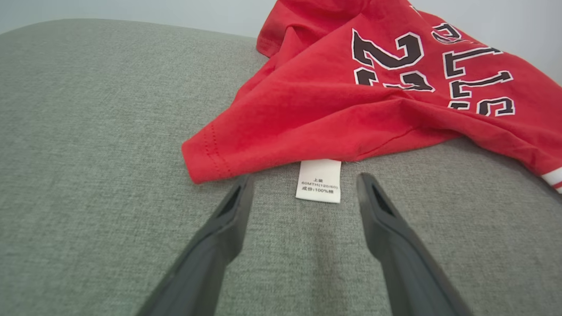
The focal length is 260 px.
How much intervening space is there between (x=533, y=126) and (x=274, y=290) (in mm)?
235

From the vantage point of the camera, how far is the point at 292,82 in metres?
0.173

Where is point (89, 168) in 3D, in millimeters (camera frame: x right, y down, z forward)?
(-102, 6, 143)

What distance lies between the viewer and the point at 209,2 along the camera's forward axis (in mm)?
474

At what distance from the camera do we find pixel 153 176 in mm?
143

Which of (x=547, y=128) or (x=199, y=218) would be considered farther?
(x=547, y=128)

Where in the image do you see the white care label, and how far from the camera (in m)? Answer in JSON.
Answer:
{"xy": [320, 181], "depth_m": 0.150}

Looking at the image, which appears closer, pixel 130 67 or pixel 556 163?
pixel 556 163

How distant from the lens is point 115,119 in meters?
0.174

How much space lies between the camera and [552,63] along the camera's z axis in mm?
515

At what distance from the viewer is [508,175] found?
172 mm

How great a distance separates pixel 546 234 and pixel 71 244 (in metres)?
0.259

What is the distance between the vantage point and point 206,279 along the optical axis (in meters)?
0.068

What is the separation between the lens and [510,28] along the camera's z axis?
48.0cm

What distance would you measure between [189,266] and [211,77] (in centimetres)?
18.8

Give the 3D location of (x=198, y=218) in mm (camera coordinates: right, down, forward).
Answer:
(-40, 30, 128)

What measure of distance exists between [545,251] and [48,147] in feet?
0.967

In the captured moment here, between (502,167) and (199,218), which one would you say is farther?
(502,167)
